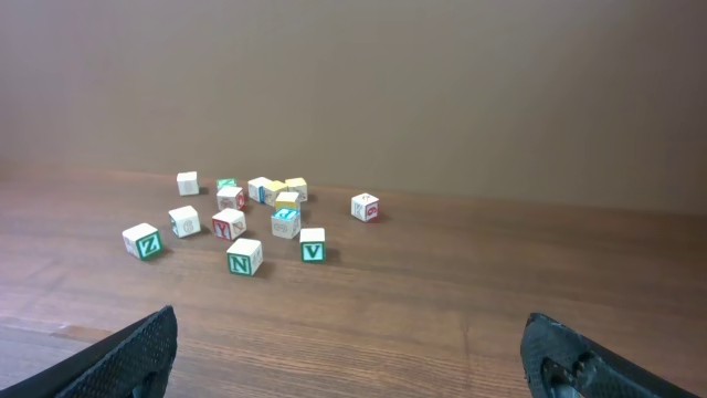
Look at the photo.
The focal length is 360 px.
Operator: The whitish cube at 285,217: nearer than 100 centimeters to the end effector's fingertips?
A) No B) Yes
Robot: B
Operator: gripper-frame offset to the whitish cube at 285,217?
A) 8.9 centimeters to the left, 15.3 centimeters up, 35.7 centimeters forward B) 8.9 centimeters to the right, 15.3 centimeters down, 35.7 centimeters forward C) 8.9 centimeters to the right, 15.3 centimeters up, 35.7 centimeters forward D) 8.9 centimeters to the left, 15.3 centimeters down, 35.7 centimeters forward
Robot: D
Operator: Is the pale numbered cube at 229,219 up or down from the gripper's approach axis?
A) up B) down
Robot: B
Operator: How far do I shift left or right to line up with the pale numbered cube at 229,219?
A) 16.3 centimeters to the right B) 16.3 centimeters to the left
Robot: B
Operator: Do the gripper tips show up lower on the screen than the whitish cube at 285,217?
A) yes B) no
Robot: A
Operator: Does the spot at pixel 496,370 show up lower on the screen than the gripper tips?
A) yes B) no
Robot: A
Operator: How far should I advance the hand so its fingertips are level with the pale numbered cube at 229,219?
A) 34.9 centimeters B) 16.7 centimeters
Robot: A
